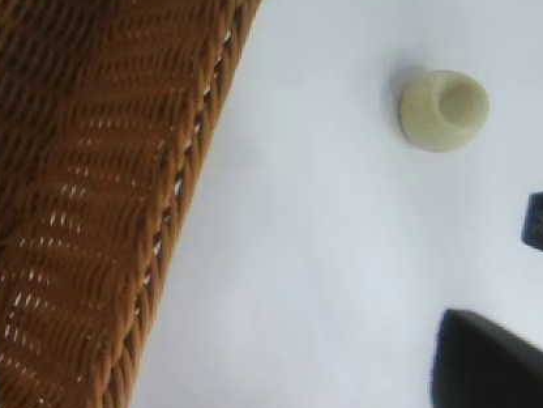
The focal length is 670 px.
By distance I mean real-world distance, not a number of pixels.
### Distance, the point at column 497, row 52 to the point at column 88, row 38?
The distance is about 381 mm.

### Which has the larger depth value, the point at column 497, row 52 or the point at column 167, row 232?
That's the point at column 497, row 52.

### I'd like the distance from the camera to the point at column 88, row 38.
Its depth is about 307 mm.

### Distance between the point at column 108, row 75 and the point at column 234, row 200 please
120 mm or so.

